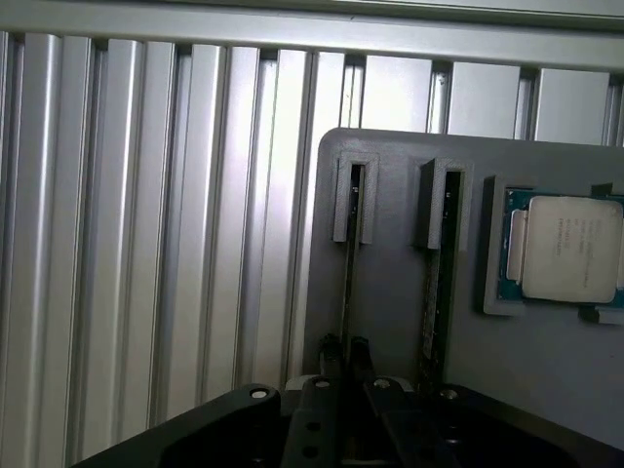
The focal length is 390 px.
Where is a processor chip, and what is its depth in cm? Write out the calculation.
Pixel: (570, 250)
Endpoints: (561, 302), (569, 196)
Size in the image = √((569 - 561)² + (302 - 196)²) = 106 px
Actual size ≈ 4.2 cm
Depth = focal length · actual size / size in the image = 390 · 4.2 / 106 = 15.5 cm
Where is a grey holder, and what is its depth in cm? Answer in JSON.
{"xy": [389, 293], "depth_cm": 16.6}
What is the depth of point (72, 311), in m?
0.182
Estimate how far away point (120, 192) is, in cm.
18.0
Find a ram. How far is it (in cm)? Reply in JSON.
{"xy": [347, 263], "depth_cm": 16.3}
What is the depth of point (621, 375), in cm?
16.4
